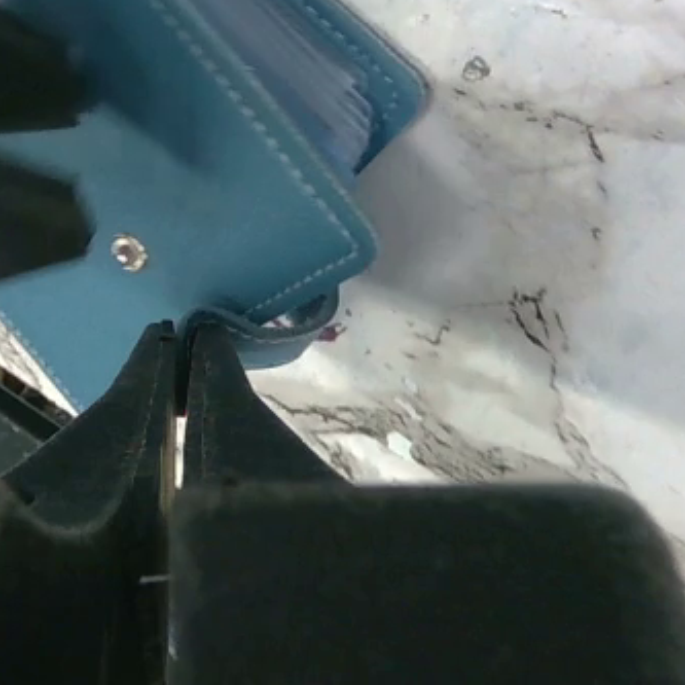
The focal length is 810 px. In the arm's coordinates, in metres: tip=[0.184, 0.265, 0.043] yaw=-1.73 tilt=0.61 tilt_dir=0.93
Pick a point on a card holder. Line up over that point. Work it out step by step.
Card holder: at (245, 95)
Spot straight below the gripper: (270, 261)
Gap right in the image ≈ 0.008 m (as if seen from straight overhead; perspective puts the point's pixel left of the landing spot)
Gap up in the image ≈ 0.048 m
Image right, in the arm's axes = (cos(yaw), sin(yaw)) = (cos(-1.73), sin(-1.73)) = (-0.159, -0.987)
Image up, in the arm's axes = (-sin(yaw), cos(yaw)) = (0.987, -0.159)
Move = gap right × image right + gap up × image up = 0.008 × (-0.159, -0.987) + 0.048 × (0.987, -0.159) = (0.046, -0.016) m
Goal = tip + move = (0.184, 0.265) + (0.046, -0.016) = (0.230, 0.249) m
Distance to move = √(0.046² + (-0.016)²) = 0.049 m
Lined up before the move (within 0.02 m)? 0.049 ≥ 0.02, so no
